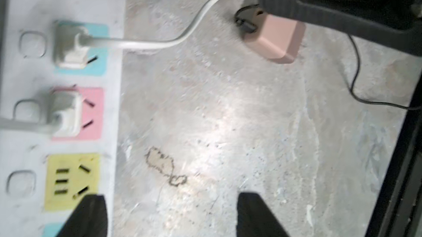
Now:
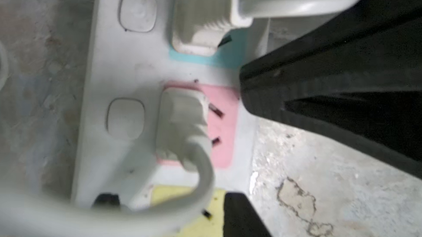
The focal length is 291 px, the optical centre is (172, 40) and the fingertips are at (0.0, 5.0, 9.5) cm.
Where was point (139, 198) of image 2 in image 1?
[39, 165]
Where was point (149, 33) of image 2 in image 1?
[41, 58]
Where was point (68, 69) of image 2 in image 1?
out of view
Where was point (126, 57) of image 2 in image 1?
[26, 74]
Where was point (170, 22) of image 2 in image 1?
[55, 50]
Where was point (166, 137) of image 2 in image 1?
[54, 123]
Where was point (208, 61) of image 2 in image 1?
[82, 72]
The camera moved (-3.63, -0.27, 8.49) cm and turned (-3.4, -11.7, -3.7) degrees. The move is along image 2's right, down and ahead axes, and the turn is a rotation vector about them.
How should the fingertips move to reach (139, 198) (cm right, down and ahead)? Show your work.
In image 1: (39, 165)
Lens distortion: small
With the camera's turn undone = (39, 165) rotated by (3.4, 11.7, 3.7) degrees = (101, 131)
Parallax in y = 131 - 198 = -67 px
Pixels from centre = 131 - 40 = 91 px
Depth = (focal length · move down - pixels from centre · move ahead) / parallax = (291 · (-0.27) - 91 · 8.49) / (-67) = (-78.57 - 772.59) / (-67) = -851.16 / (-67) = 12.7 cm
Right of the camera ≈ -1.4 cm
Down from the camera ≈ 6.5 cm
Offset = (right, down, depth) - fingertips = (-1.4, 6.5, 12.7) - (0.0, 5.0, 9.5) = (-1.4, 1.5, 3.2) cm
Between the fingers? no
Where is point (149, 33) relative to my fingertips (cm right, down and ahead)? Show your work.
In image 1: (41, 58)
Lens distortion: small
With the camera's turn undone = (41, 58) rotated by (3.4, 11.7, 3.7) degrees = (107, 34)
Parallax in x = 107 - 149 = -42 px
Pixels from centre = 107 - 172 = -65 px
Depth = (focal length · move right - pixels from centre · move ahead) / parallax = (291 · (-3.63) - (-65) · 8.49) / (-42) = (-1056.33 - (-551.85)) / (-42) = -504.48 / (-42) = 12.0 cm
Right of the camera = (x - centre x) · depth / focal length = (149 - 172) · 12.0 / 291 = -0.9 cm
Down from the camera = (y - centre y) · depth / focal length = (33 - 40) · 12.0 / 291 = -0.3 cm
Offset = (right, down, depth) - fingertips = (-0.9, -0.3, 12.0) - (0.0, 5.0, 9.5) = (-0.9, -5.3, 2.5) cm
Between the fingers? no
